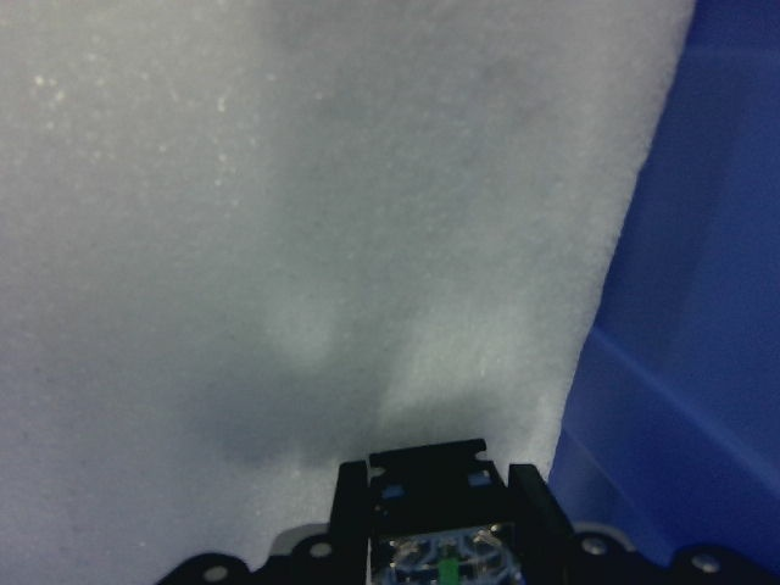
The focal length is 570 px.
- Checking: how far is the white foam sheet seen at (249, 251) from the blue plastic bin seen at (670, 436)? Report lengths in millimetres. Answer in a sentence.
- The distance of the white foam sheet seen at (249, 251) from the blue plastic bin seen at (670, 436) is about 117 millimeters.
